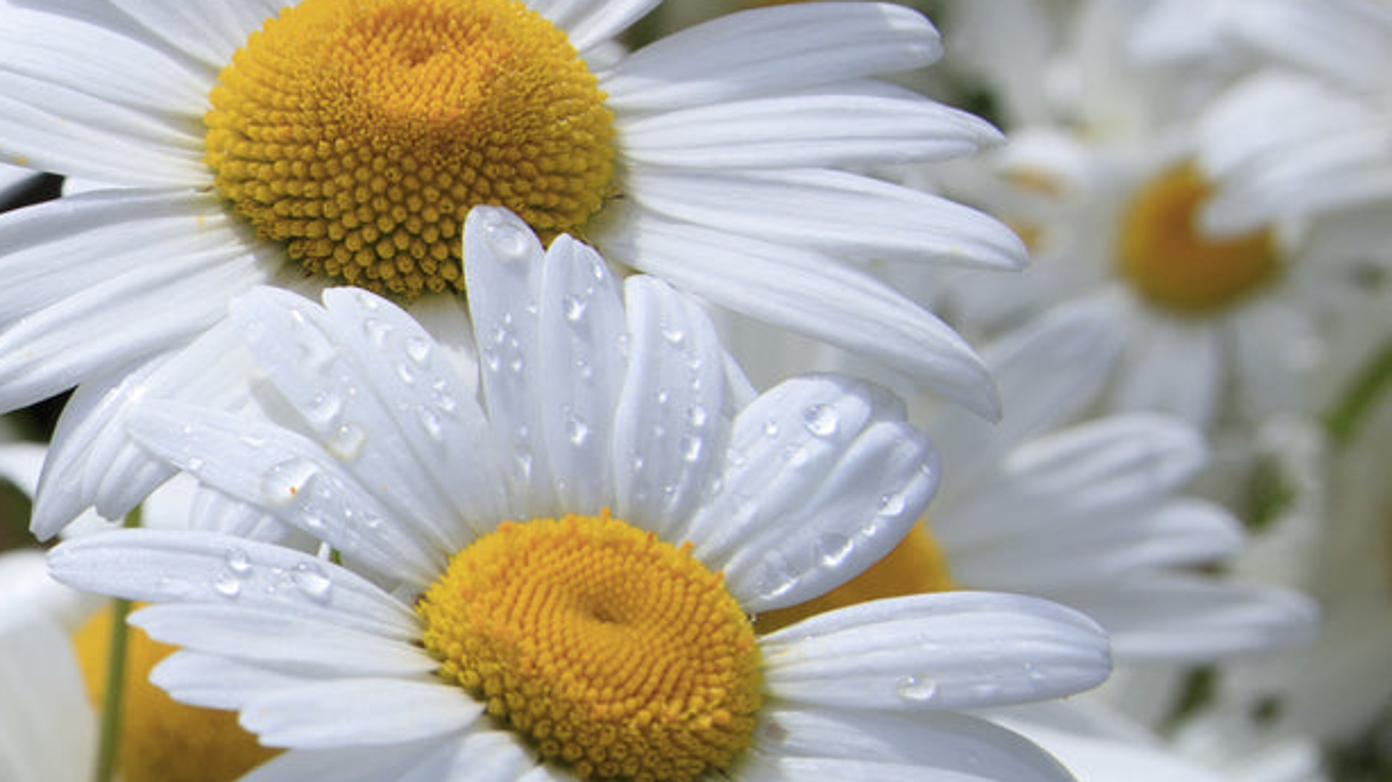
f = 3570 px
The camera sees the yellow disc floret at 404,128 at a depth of 22.6 centimetres.
